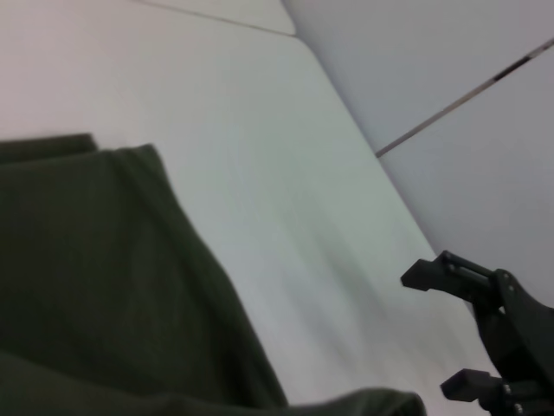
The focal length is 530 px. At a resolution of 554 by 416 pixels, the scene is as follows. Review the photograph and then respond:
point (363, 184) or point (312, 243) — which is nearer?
point (312, 243)

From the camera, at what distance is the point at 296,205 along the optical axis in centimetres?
44.3

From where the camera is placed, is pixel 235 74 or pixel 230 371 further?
pixel 235 74

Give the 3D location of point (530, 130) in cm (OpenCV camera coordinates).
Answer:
(27.2, -8.5, 56.0)

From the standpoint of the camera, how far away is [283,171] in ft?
1.50

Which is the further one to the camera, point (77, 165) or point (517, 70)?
point (517, 70)

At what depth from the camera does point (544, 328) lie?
31.9 centimetres

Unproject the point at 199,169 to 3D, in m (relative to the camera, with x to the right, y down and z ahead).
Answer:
(-0.050, -0.030, 0.369)

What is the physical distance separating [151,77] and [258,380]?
22.4 centimetres

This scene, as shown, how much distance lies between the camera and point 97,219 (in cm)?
27.4

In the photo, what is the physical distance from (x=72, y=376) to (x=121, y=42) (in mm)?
241

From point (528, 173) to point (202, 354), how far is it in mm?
441

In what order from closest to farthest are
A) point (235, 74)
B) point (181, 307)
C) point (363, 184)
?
point (181, 307)
point (235, 74)
point (363, 184)

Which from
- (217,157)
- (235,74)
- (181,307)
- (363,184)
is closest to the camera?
(181,307)

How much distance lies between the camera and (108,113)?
328 millimetres

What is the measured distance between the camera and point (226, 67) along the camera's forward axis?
47.3cm

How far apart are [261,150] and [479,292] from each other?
0.671 feet

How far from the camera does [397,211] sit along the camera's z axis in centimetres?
60.7

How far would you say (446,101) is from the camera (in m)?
0.60

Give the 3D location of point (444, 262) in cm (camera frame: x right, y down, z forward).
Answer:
(11.1, 3.2, 33.8)

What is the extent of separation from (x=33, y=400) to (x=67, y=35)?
228 mm

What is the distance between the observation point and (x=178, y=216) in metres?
0.30

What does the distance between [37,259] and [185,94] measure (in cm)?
20.0
